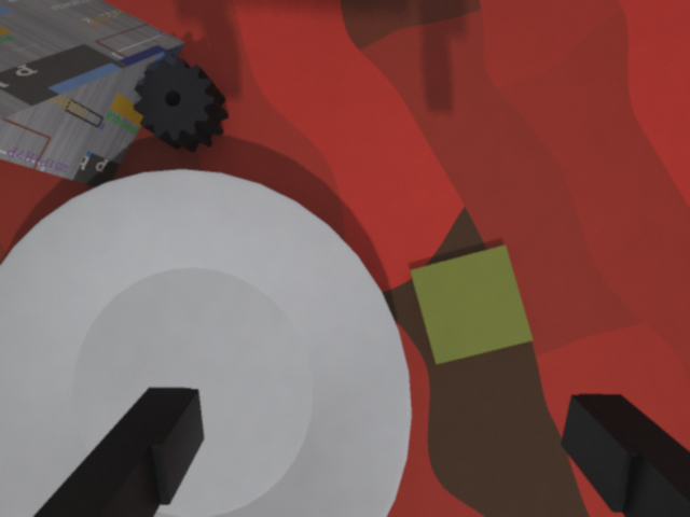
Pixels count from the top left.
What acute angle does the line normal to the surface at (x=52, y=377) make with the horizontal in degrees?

71

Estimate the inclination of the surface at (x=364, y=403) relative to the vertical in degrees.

72

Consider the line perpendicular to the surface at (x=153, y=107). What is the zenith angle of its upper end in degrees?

0

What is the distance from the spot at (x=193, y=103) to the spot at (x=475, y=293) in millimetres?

177

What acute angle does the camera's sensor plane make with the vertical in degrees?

86

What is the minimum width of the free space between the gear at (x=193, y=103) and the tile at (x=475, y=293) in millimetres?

130

